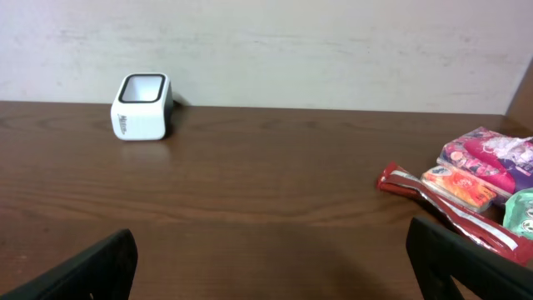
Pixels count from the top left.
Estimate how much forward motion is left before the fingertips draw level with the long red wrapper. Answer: Around 23.8 centimetres.
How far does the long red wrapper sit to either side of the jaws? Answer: Right by 17.8 centimetres.
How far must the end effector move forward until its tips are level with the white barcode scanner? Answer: Around 37.1 centimetres.
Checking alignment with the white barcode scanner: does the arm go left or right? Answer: Left.
